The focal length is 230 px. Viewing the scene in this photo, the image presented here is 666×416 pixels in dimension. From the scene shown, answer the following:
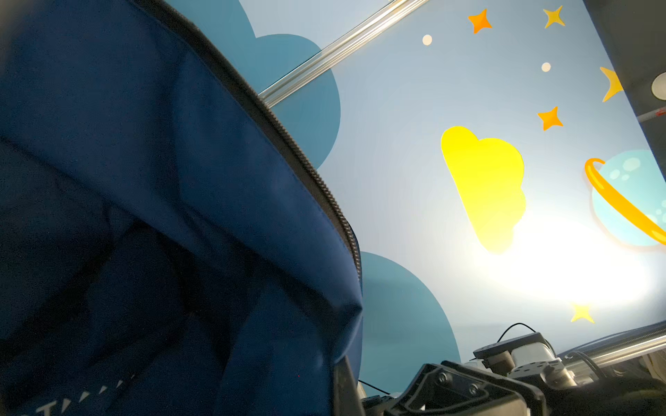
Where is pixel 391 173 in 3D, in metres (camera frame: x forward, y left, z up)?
(0.692, -0.190, 0.157)

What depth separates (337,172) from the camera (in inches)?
28.36

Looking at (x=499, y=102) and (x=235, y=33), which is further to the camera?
(x=499, y=102)

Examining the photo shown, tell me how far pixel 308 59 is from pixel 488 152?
1.847 feet

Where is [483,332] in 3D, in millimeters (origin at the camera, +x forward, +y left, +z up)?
(681, -458, -277)

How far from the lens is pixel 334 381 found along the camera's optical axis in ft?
0.248

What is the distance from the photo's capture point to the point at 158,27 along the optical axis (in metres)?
0.083

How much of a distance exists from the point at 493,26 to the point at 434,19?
15.2cm

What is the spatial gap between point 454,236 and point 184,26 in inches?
28.80

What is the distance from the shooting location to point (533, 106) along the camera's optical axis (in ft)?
2.012

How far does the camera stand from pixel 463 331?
691 mm

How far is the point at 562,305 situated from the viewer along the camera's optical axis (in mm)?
638

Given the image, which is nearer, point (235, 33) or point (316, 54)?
point (235, 33)

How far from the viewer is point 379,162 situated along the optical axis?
2.283ft

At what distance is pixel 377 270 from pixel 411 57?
583 mm

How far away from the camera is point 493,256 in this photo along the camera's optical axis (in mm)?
660

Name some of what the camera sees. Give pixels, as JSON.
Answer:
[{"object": "ringed planet decal", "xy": [628, 206]}]
